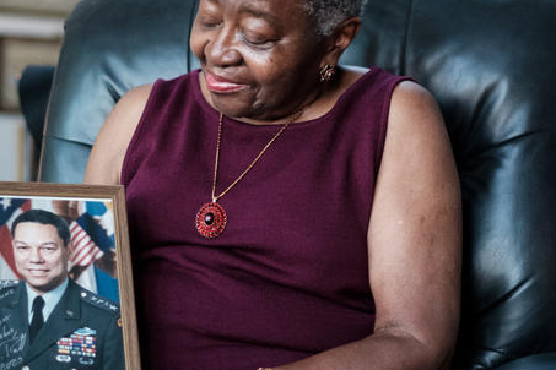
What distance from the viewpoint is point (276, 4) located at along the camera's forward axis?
132 cm

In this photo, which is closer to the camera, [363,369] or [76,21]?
[363,369]

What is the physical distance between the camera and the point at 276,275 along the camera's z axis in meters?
1.36

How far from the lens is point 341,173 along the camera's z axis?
4.53 ft

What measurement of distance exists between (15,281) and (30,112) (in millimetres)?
1162

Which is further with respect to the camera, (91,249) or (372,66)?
(372,66)

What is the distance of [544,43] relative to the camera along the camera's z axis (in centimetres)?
159

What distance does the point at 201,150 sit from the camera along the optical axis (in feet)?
4.82

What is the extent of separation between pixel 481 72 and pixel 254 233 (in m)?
0.51

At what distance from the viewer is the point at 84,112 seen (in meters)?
1.79

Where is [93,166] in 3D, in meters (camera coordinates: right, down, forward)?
(-0.31, -0.03, 1.57)

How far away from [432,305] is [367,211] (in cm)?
16

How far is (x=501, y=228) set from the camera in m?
1.53

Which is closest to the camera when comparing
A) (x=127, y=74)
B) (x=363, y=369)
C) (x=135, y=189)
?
(x=363, y=369)

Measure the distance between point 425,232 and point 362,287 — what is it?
126 mm

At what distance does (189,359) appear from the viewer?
136cm

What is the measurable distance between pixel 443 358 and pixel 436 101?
0.44 metres

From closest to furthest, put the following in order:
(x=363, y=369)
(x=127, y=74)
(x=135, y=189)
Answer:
(x=363, y=369)
(x=135, y=189)
(x=127, y=74)

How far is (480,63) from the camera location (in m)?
1.61

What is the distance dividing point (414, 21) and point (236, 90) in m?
0.46

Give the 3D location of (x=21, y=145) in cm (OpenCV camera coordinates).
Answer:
(-118, -18, 433)

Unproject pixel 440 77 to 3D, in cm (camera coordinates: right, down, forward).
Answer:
(28, -18, 164)

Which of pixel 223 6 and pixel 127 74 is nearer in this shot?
pixel 223 6
